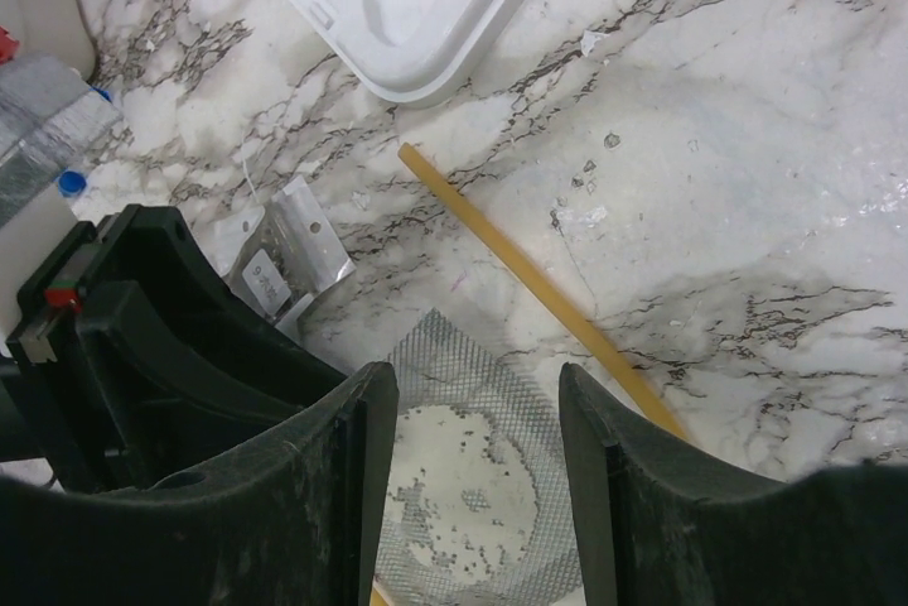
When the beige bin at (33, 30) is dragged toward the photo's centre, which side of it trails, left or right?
left
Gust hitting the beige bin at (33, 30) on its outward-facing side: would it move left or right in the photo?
right
